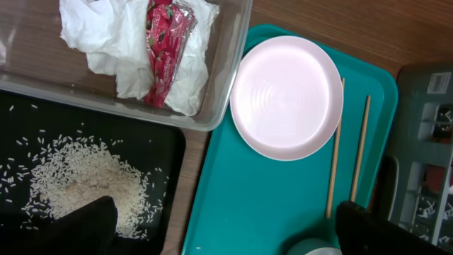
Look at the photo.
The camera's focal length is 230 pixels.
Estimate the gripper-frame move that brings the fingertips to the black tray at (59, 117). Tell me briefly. Move 216 millimetres left, 45 millimetres down and 198 millimetres forward.
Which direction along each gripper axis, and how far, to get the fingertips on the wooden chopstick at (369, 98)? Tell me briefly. Shift 249 millimetres right, 57 millimetres down and 314 millimetres forward.
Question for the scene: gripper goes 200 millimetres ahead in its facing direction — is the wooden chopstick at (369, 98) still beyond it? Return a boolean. true
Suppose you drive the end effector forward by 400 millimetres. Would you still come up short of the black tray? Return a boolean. false
